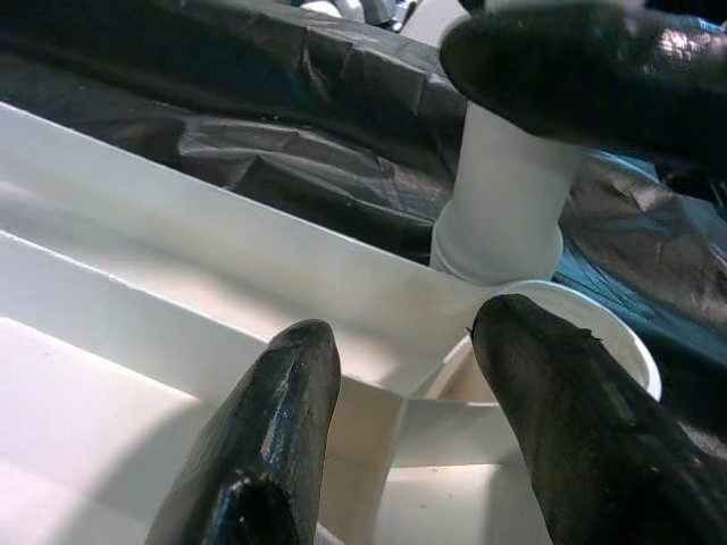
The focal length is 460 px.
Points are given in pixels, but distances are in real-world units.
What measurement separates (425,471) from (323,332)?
5.3cm

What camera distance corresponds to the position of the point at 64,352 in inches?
5.55

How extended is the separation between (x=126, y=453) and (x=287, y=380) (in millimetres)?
83

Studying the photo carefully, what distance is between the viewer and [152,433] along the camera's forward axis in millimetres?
131

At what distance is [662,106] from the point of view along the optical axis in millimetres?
88

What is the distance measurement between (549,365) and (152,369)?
0.11 meters

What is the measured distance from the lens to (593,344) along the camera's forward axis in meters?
0.08

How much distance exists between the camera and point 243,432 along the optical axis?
0.199 feet

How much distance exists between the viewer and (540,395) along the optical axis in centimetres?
7.5

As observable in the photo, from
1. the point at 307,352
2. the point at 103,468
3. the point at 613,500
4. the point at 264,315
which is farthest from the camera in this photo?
the point at 264,315

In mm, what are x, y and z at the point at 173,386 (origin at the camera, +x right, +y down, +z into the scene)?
(-60, 34, 138)

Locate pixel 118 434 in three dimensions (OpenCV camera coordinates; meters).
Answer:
(-0.071, 0.045, 0.128)

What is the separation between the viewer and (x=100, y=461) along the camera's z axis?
119mm

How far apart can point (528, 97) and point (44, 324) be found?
0.15 m

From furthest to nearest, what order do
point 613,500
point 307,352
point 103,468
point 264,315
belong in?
point 264,315 > point 103,468 > point 307,352 > point 613,500

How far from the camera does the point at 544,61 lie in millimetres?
96

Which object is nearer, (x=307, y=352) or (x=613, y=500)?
(x=613, y=500)

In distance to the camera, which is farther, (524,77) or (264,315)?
(264,315)

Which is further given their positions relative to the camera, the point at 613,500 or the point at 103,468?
the point at 103,468

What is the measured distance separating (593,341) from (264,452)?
0.188 ft

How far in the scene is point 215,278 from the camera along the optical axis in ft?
0.63

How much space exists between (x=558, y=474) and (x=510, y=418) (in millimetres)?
23

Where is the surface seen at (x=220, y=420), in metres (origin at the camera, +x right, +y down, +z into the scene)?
(-0.022, 0.022, 0.067)
